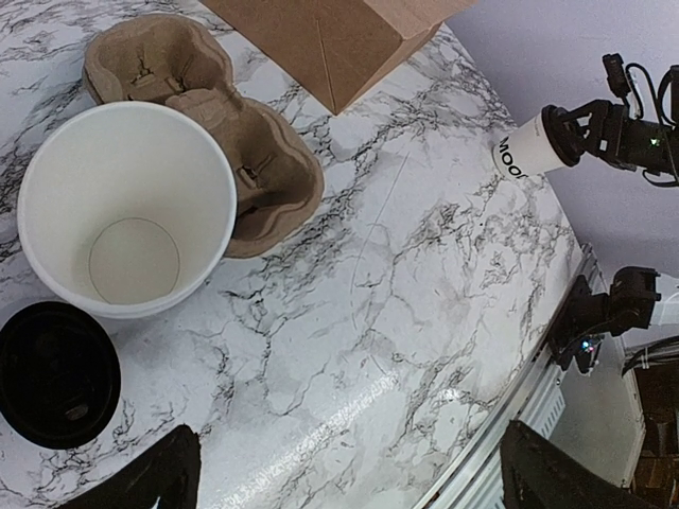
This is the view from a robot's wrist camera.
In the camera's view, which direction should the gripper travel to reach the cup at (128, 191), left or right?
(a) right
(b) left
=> b
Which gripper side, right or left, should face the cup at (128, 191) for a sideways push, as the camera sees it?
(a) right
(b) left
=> b
